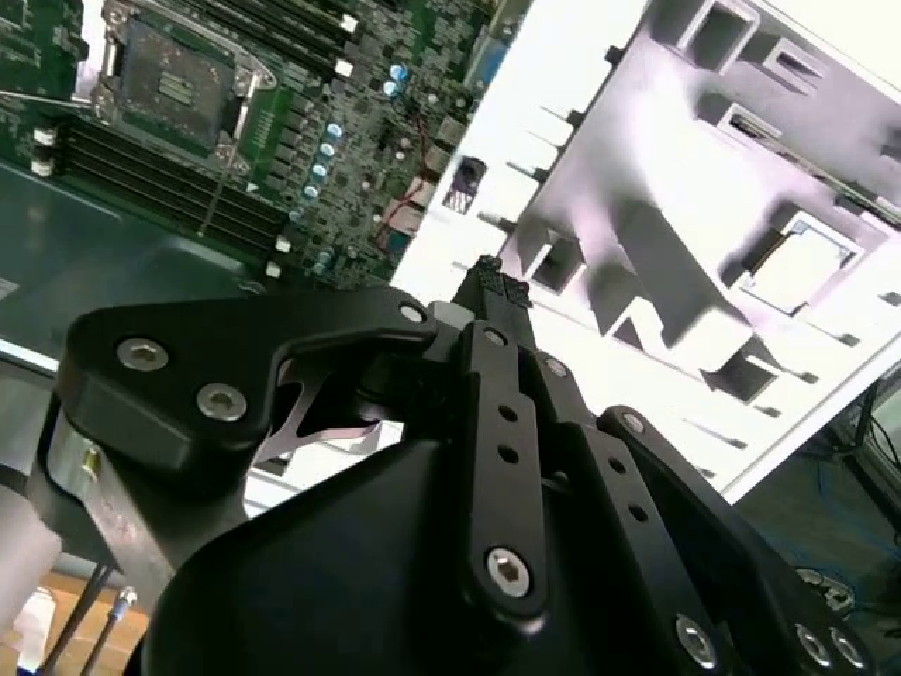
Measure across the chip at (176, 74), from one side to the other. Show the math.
True size ~ 4.9 cm
Opposite edges: (154, 123), (189, 48)
Size in pixels = sqrt((189 - 154)**2 + (123 - 48)**2) = 83 px
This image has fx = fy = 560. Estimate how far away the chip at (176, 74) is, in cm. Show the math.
Distance = focal length * true size / size in pixels = 560 * 4.9 / 83 = 33.1 cm
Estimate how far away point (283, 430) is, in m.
0.095
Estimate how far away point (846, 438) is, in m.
1.127
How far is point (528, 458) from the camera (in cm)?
8.4
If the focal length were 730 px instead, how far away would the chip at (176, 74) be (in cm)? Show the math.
Distance = focal length * true size / size in pixels = 730 * 4.9 / 83 = 43.1 cm
